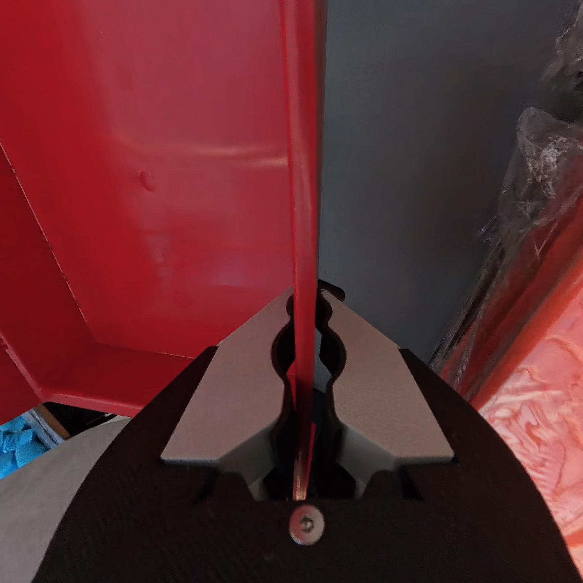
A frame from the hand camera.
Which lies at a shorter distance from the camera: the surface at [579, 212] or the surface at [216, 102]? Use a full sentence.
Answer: Comparing the surface at [579, 212] with the surface at [216, 102], the nearer to the camera is the surface at [579, 212].
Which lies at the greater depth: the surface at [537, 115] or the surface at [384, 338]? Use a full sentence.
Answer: Between the surface at [537, 115] and the surface at [384, 338], the more distant from the lens is the surface at [537, 115].
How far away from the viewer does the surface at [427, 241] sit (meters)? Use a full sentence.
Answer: The z-distance from the camera to the surface at [427, 241] is 0.290m.
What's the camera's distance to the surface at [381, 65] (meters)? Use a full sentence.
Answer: The distance from the camera to the surface at [381, 65] is 0.272m.
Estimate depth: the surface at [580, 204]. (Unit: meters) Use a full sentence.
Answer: The estimated depth of the surface at [580, 204] from the camera is 0.095m.
